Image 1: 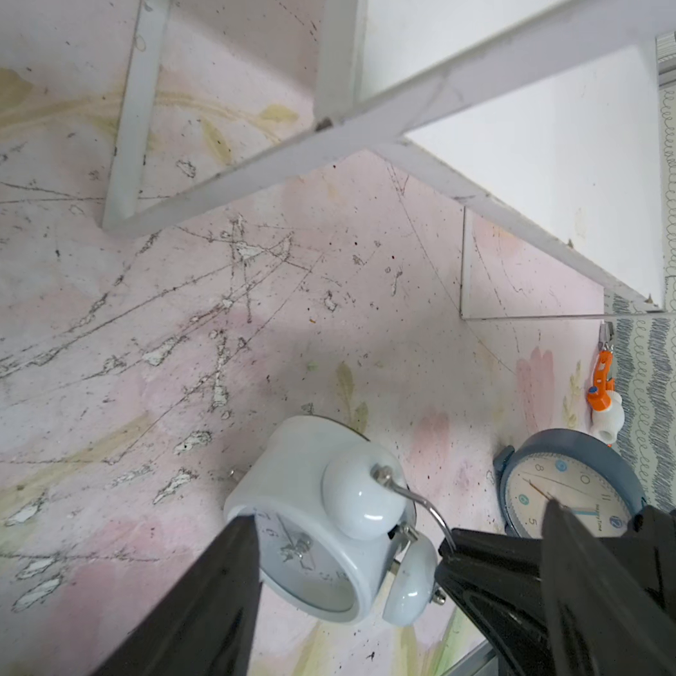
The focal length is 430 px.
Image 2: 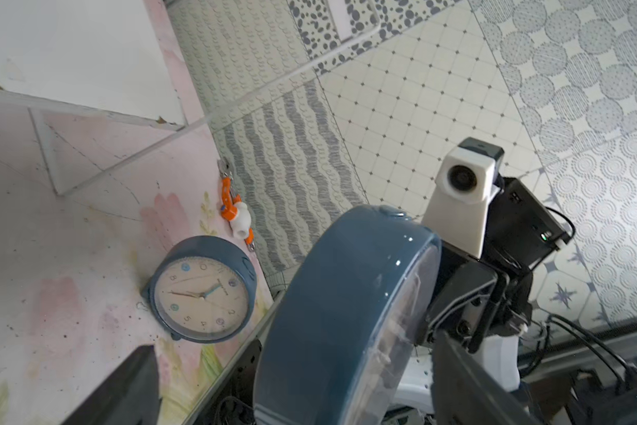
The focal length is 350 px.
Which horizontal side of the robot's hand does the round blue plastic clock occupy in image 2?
Left.
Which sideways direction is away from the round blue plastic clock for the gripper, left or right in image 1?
Left.
